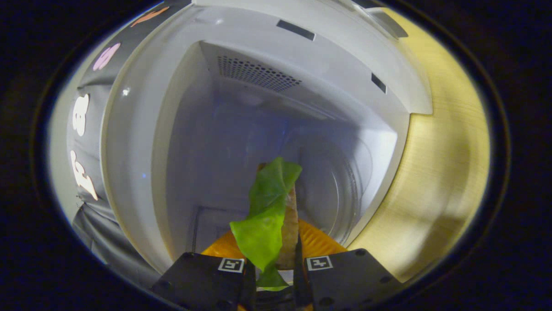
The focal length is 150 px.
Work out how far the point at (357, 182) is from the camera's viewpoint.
15.0 cm
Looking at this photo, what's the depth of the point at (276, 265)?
6.7 cm
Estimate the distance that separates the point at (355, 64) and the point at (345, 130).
11.0 cm
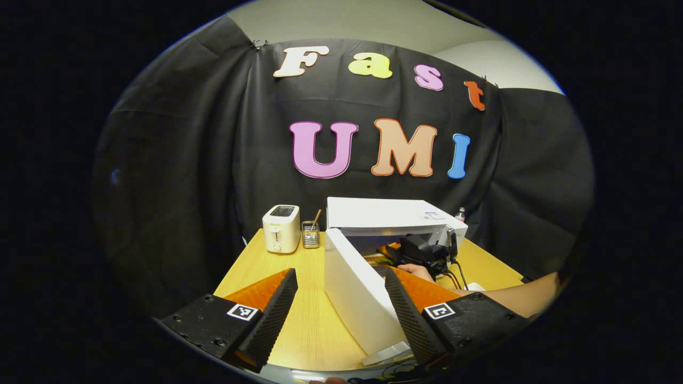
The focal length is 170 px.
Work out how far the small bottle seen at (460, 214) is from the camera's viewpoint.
71.3 cm
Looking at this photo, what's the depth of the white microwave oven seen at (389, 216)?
44.6 cm
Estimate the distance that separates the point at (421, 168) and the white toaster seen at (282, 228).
71.2 cm
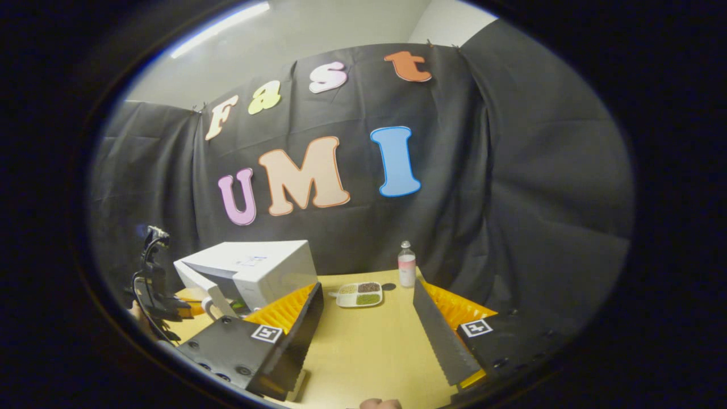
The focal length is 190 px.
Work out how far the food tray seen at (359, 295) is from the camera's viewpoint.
58.9 cm
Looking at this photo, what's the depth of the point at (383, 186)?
72.4 cm
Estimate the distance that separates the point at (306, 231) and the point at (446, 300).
74.5 cm
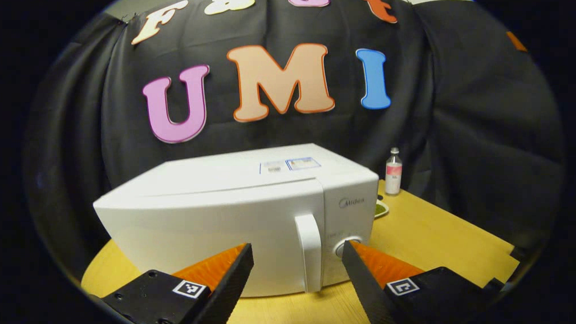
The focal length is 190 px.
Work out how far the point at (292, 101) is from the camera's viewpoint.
58.5 cm
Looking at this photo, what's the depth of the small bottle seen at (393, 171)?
50.0 cm
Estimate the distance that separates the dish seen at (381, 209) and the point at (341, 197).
35.4 cm
